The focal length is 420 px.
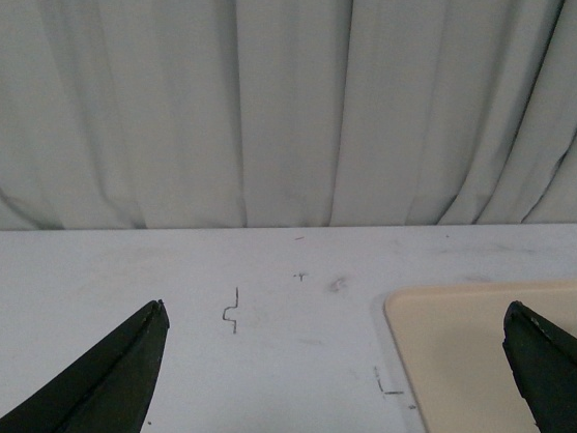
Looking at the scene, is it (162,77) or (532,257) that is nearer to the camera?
(162,77)

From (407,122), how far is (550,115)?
171mm

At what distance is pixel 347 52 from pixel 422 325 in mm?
302

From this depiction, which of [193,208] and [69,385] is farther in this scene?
[193,208]

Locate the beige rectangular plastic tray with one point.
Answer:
(477, 367)

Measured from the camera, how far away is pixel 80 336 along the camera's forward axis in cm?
42.2

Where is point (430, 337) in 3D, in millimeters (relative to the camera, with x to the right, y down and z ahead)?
(146, 124, 422)

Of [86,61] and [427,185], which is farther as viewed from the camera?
[427,185]

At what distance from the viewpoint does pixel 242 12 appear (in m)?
0.410

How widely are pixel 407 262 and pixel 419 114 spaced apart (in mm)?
187

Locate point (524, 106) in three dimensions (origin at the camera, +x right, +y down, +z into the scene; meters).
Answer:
(0.285, -0.133, 0.494)

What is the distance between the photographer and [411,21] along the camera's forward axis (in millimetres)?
421

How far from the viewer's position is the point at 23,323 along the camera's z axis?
43.7 centimetres

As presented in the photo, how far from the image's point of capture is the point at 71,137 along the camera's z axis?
0.484 m

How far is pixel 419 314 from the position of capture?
1.479 ft

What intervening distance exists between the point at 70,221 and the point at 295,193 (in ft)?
1.017

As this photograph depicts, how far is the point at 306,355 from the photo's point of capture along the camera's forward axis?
40.4 cm

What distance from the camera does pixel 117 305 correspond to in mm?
462
